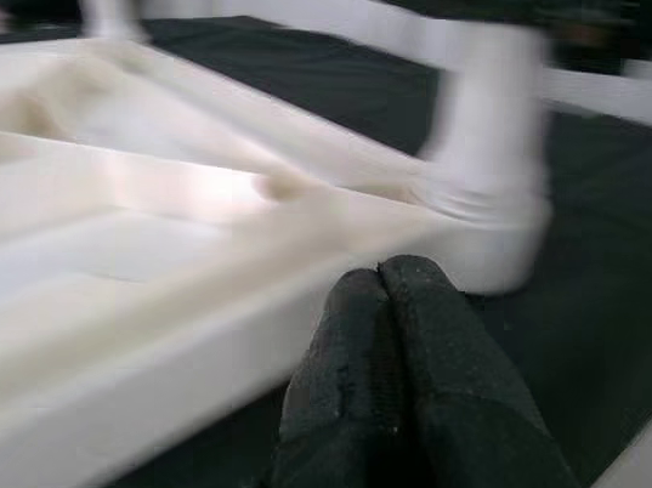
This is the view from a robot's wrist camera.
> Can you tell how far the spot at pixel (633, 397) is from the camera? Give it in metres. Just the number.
0.197
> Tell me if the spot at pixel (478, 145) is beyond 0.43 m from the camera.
no
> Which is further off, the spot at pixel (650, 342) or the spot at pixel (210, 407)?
spot at pixel (650, 342)
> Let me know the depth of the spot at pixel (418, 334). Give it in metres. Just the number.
0.069
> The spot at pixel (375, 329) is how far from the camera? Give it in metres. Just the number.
0.071
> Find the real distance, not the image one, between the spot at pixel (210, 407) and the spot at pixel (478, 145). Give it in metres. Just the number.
0.145
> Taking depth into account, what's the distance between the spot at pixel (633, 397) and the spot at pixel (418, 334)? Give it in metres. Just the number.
0.179
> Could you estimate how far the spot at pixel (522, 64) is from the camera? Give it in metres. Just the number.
0.185
